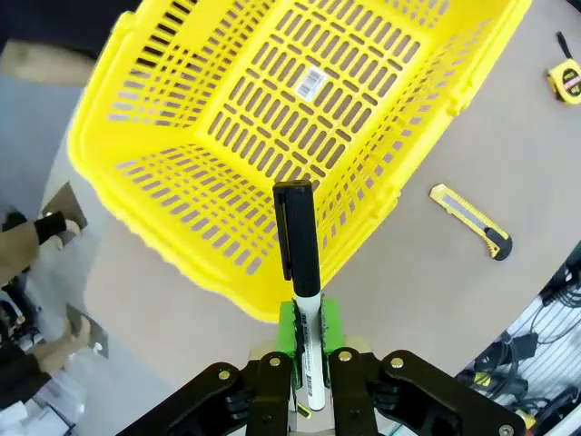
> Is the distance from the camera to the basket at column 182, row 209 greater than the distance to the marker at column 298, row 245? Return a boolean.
true
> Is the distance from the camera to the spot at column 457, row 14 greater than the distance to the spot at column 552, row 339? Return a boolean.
false
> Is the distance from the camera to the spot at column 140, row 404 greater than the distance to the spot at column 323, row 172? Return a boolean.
true
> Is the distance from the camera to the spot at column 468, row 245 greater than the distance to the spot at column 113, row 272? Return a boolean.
false
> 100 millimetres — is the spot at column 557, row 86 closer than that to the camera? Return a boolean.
false
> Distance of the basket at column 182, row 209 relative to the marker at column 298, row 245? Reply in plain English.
204 millimetres
